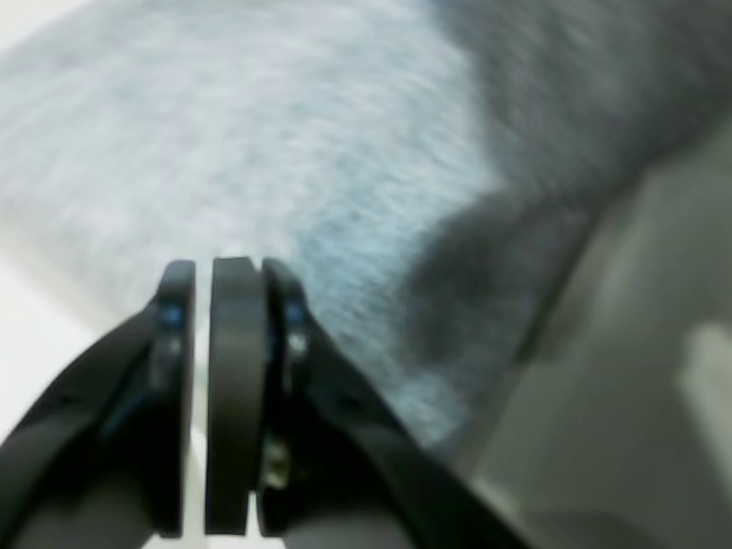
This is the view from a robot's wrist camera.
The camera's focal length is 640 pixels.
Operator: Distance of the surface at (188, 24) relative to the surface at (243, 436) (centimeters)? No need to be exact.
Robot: 13cm
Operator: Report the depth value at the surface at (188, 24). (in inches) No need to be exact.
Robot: The depth is 7in.
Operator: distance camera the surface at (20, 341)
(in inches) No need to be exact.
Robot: 6in from the camera.
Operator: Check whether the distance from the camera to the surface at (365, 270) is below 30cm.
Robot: Yes.
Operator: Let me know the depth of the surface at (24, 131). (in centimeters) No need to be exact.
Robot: The camera is 16cm from the surface at (24, 131).
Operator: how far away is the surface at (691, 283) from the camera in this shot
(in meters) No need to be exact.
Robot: 0.20m from the camera.
